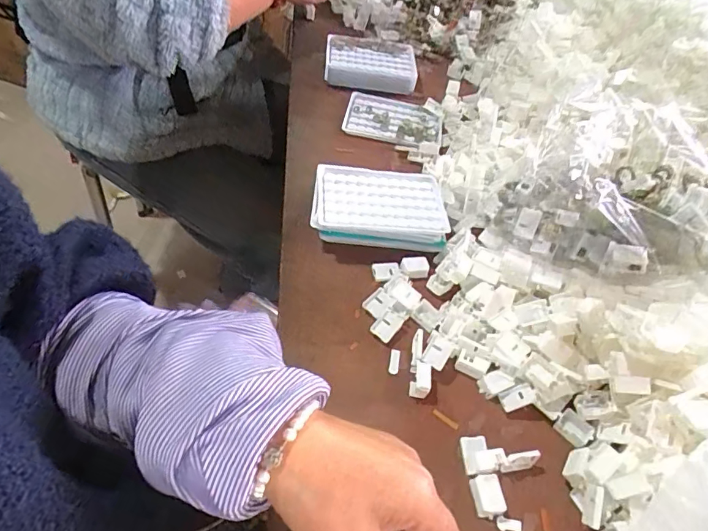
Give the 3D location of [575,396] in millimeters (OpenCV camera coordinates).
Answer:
(184, 109, 387)

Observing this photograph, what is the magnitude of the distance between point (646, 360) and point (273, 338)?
0.268 metres

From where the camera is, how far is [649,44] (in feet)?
2.187

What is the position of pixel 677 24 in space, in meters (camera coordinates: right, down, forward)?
(0.482, -0.358, 0.692)

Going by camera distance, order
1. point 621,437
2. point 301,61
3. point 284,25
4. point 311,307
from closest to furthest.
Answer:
point 621,437, point 311,307, point 301,61, point 284,25

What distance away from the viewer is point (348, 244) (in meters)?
0.476

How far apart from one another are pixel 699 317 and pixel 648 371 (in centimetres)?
5.2

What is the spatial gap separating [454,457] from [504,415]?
6.1 centimetres

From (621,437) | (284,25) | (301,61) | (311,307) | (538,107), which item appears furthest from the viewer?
(284,25)

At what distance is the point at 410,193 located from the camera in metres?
0.494

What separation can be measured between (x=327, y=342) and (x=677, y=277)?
0.979ft

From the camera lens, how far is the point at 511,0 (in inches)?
36.63

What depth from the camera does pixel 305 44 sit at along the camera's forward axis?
772mm

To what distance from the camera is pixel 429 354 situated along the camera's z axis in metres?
0.388

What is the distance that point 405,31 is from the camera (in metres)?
0.830

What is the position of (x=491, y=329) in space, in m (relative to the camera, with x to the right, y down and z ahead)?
(0.121, 0.056, 0.410)

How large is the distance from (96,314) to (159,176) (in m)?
0.543

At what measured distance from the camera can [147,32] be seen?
1.948ft

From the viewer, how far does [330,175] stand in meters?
0.491

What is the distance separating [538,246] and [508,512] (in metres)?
0.226

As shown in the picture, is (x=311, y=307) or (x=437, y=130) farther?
(x=437, y=130)

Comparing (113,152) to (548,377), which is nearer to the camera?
(548,377)

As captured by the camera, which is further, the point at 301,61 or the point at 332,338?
the point at 301,61
